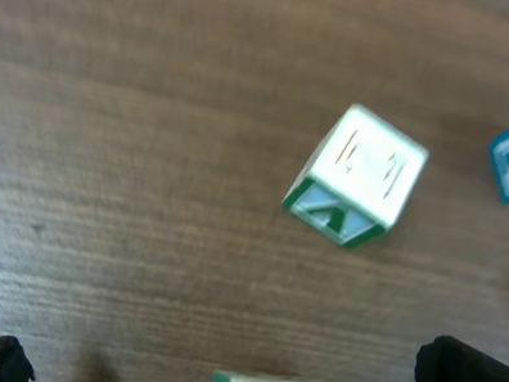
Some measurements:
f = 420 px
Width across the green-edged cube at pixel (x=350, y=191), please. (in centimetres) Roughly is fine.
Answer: Approximately 3 cm.
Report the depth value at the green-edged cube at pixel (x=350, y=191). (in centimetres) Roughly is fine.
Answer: It's roughly 13 cm from the lens.
